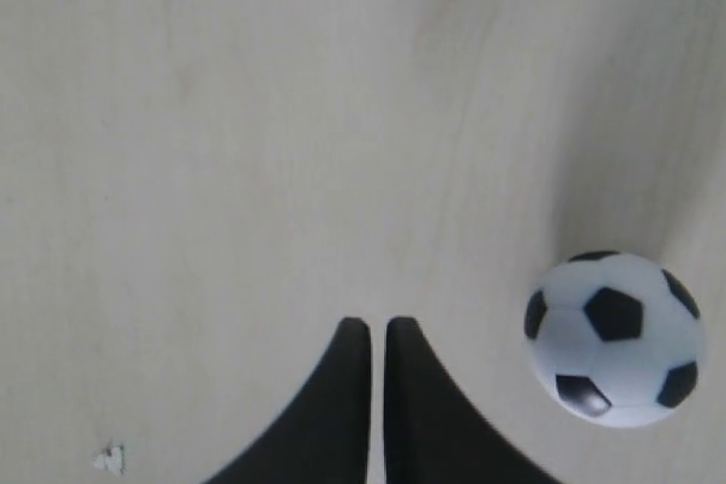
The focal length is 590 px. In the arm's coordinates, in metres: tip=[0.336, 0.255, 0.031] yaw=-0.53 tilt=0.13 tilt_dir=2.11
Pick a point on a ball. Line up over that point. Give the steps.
Ball: at (615, 330)
Where the gripper would land: (392, 291)
Offset right in the picture ≈ 0.045 m
Offset up in the picture ≈ 0.010 m (measured in the arm's xy plane; from this camera angle, the point appears below the landing spot)
Picture right, in the arm's axes = (cos(yaw), sin(yaw)) = (cos(-0.53), sin(-0.53)) = (0.863, -0.506)
Picture up, in the arm's axes = (-sin(yaw), cos(yaw)) = (0.506, 0.863)
Move = offset right · picture right + offset up · picture up = 0.045 · (0.863, -0.506) + 0.010 · (0.506, 0.863) = (0.044, -0.014) m
New position = tip + move = (0.336, 0.255) + (0.044, -0.014) = (0.380, 0.241) m
Length of the move = √(0.044² + (-0.014)²) = 0.046 m
Lined up to begin with (within 0.02 m)? 0.046 ≥ 0.02, so no
